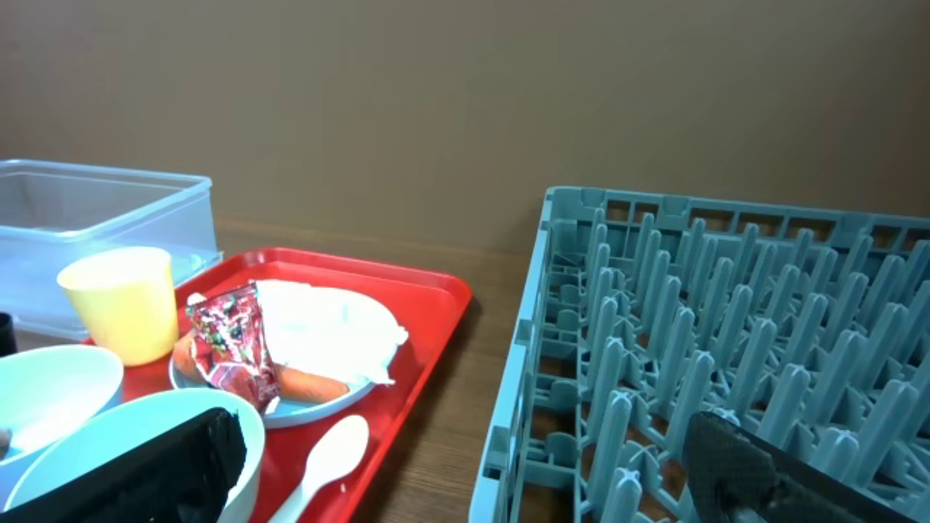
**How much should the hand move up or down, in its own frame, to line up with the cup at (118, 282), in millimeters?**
98 down

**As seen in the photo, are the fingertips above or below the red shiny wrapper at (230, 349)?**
below

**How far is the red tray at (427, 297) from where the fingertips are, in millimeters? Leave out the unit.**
429

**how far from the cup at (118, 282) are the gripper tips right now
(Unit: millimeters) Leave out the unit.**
386

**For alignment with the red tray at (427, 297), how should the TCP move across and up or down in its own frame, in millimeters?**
38 to the left / 182 down

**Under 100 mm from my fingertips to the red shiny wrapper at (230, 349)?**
no

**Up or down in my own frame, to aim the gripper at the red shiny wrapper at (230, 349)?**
down

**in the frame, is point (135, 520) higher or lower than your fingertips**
lower

